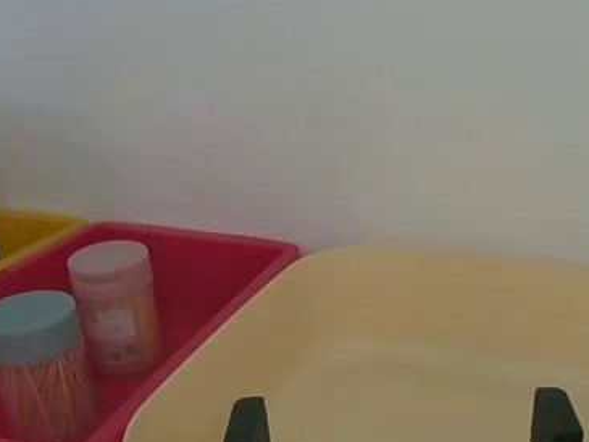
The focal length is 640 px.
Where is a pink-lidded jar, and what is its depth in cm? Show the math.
Pixel: (112, 278)
Opposite edges: (104, 242), (131, 373)
Size in the image = √((131 - 104)² + (373 - 242)²) = 134 px
Actual size ≈ 8.9 cm
Depth = focal length · actual size / size in the image = 640 · 8.9 / 134 = 42.5 cm
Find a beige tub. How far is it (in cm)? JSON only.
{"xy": [396, 360], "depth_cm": 43.7}
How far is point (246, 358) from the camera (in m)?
0.35
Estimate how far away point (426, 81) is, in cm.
39.5
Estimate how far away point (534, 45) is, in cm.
36.9
